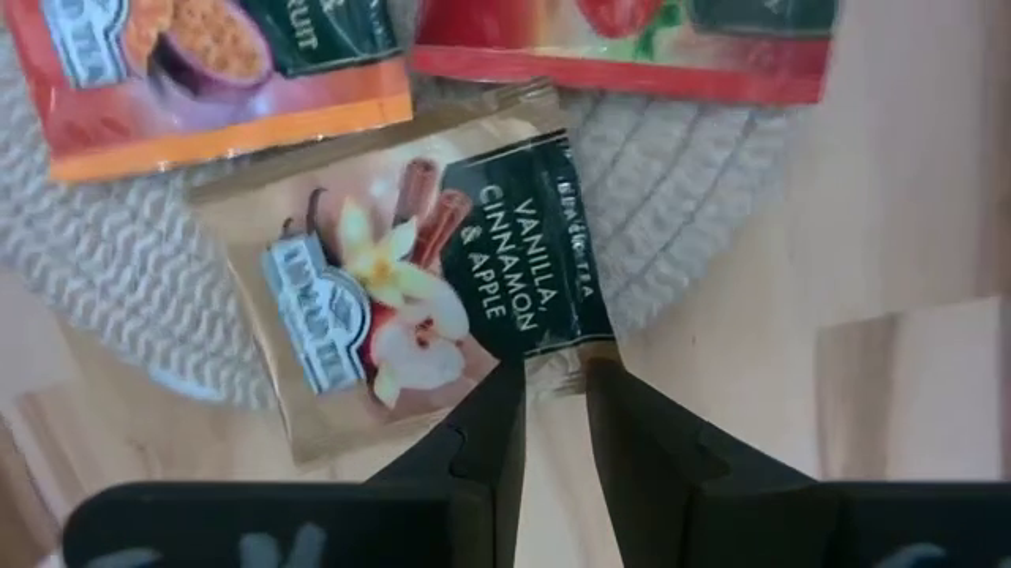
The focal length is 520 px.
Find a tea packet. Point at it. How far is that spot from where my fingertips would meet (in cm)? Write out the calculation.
Where the fingertips would meet: pixel (557, 374), depth ≈ 10.9 cm
Tea packet: pixel (402, 234), depth ≈ 10.2 cm
Forward = object depth - fingertip depth = 10.2 - 10.9 = -0.7 cm
Right of the fingertips ≈ -3.2 cm
Down from the fingertips ≈ -2.9 cm
Straight-line distance = √(forward² + right² + down²) = √((-0.7)² + (-3.2)² + (-2.9)²) = 4.4 cm
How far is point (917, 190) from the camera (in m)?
0.112
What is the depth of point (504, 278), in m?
0.103
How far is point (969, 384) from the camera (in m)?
0.122
